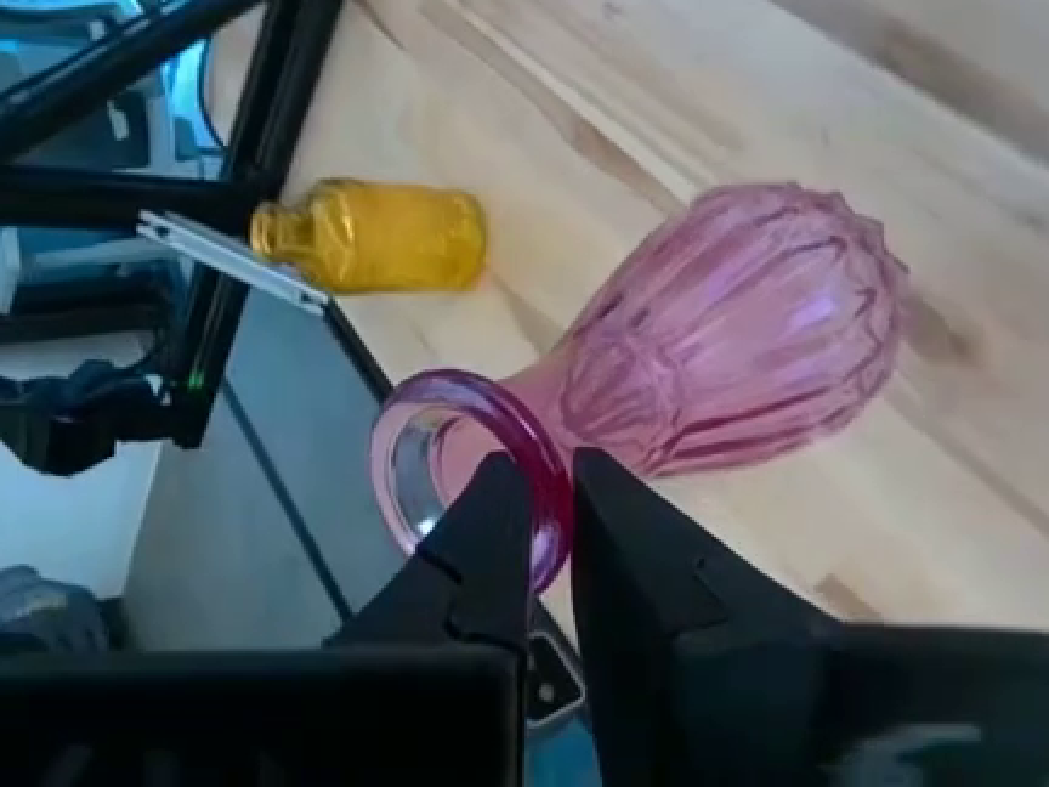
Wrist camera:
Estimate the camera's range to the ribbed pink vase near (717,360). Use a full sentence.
The ribbed pink vase near (717,360) is at a depth of 5.4 in.

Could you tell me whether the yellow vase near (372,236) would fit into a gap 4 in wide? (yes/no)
Yes.

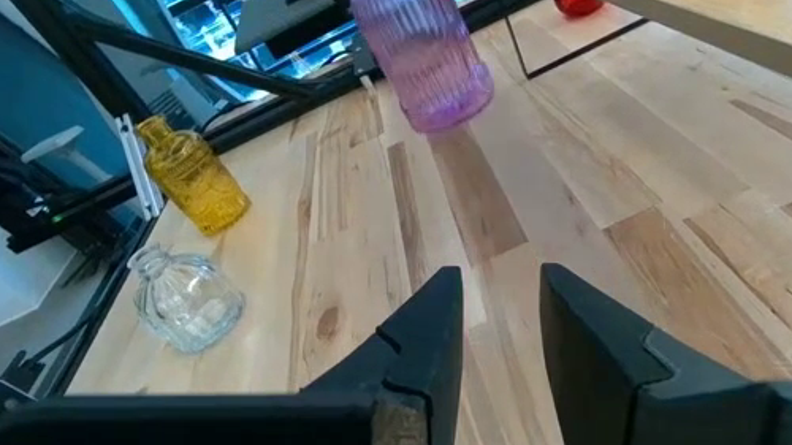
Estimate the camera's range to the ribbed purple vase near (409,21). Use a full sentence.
The ribbed purple vase near (409,21) is at a depth of 12.1 in.

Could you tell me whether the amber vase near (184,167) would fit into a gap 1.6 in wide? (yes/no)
No.

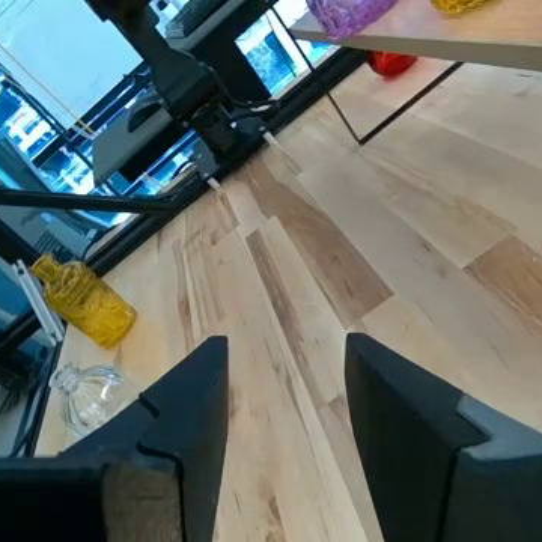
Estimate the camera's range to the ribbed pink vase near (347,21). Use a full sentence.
The ribbed pink vase near (347,21) is at a depth of 13.2 in.

